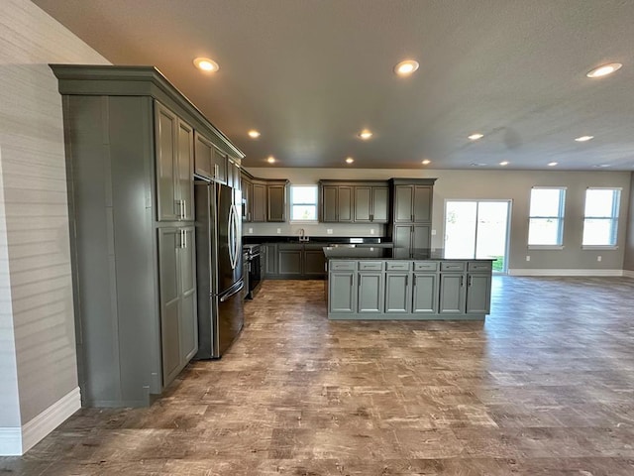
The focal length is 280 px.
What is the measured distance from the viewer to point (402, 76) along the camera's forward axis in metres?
2.43

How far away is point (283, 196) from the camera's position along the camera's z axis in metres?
6.74

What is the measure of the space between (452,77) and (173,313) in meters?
3.06

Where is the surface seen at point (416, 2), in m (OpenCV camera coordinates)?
(0.57, -1.34, 1.60)

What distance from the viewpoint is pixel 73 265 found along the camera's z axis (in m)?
1.94

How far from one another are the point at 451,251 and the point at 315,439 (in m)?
3.80

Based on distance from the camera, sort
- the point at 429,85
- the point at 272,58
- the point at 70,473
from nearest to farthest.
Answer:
the point at 70,473 < the point at 272,58 < the point at 429,85

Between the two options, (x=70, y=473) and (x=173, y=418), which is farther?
(x=173, y=418)

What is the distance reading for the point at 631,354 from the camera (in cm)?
296

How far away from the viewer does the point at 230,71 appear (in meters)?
2.40

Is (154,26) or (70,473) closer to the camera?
(70,473)

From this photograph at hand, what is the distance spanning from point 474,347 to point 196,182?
3.33m

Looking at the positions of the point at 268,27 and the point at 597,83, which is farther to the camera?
the point at 597,83

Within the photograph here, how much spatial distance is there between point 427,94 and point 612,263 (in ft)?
26.8

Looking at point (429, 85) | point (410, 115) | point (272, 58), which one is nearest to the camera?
point (272, 58)

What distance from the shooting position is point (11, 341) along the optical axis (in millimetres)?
1607

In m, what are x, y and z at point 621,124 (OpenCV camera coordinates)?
(4.00, -1.49, 3.67)

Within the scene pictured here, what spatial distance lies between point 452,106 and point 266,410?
3442mm

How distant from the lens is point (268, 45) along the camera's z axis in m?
2.02

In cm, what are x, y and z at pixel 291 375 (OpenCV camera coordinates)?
(-23, 123, 250)

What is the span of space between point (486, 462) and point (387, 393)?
763 millimetres

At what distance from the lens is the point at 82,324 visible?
77.8 inches

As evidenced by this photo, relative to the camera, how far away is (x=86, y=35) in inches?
77.3
